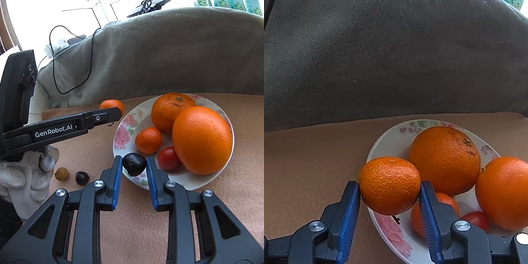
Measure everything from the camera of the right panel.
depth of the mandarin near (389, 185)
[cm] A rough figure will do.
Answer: Maybe 11 cm.
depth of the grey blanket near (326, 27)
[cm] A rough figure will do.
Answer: Maybe 13 cm.
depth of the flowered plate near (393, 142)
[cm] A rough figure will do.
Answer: Maybe 21 cm.
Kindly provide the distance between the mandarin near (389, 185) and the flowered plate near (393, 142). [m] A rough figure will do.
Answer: Looks like 0.10 m.
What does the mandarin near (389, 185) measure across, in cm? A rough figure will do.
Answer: Around 3 cm, I'd say.
